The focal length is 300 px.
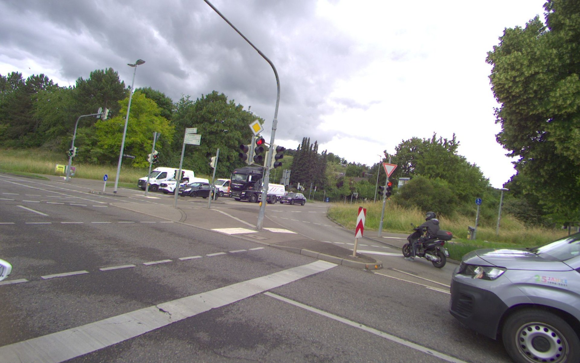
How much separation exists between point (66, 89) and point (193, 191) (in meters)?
47.0

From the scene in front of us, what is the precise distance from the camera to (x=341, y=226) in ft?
64.2

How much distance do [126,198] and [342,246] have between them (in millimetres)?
13951

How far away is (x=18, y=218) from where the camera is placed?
728 cm

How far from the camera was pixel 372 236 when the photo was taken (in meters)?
16.5

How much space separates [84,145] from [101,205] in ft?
123

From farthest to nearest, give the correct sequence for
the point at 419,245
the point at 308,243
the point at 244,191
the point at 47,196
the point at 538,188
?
the point at 244,191
the point at 47,196
the point at 538,188
the point at 419,245
the point at 308,243

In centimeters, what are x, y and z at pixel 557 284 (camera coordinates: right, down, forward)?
(275, 94, 308)

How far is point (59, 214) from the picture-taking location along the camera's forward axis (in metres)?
8.70

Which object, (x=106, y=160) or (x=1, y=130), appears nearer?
(x=106, y=160)

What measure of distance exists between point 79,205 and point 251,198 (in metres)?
20.8

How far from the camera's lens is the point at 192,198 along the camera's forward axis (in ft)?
75.8

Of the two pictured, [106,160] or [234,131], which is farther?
[234,131]

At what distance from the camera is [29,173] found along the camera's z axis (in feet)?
97.9

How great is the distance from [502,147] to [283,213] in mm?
13915

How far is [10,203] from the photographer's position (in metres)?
9.45

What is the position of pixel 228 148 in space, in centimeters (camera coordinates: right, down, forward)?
(-1214, -770, 5766)

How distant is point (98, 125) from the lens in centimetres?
4441

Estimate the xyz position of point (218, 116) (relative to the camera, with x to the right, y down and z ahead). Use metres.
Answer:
(-13.20, -12.86, 54.08)

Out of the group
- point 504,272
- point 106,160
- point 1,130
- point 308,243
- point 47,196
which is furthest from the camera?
point 1,130

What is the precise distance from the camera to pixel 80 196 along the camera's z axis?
1508cm

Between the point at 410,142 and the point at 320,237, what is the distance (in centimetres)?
3584

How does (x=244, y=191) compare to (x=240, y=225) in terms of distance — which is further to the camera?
(x=244, y=191)
